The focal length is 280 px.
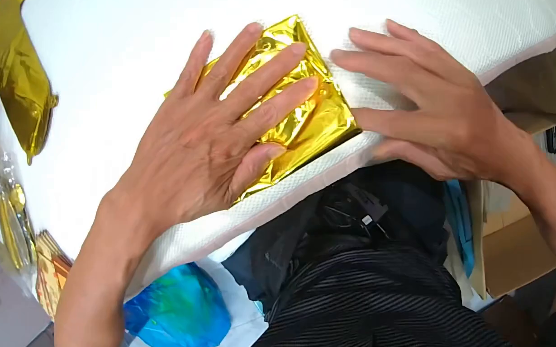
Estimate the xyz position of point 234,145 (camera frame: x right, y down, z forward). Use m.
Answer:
(-0.034, -0.022, 0.214)

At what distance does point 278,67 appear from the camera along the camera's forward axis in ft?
0.681

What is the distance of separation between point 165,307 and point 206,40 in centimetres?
100.5

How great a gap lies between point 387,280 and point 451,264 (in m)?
0.306

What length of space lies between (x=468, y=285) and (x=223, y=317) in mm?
911

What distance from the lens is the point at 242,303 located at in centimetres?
107.8

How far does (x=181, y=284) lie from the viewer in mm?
958

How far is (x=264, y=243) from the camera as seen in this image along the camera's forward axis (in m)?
0.440

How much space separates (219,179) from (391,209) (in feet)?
0.962

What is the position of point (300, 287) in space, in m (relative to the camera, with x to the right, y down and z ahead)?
(0.029, 0.151, 0.349)

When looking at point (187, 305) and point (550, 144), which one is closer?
point (550, 144)

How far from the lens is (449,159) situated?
0.599 feet

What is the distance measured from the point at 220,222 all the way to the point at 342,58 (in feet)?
0.594

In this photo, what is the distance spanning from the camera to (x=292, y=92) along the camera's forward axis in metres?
0.213

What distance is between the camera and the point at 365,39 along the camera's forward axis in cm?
18.8

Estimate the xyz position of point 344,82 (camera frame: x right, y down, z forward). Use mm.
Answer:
(53, -76, 217)

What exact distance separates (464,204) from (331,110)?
49.0cm

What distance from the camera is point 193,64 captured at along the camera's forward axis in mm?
219

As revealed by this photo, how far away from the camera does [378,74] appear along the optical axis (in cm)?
18.4
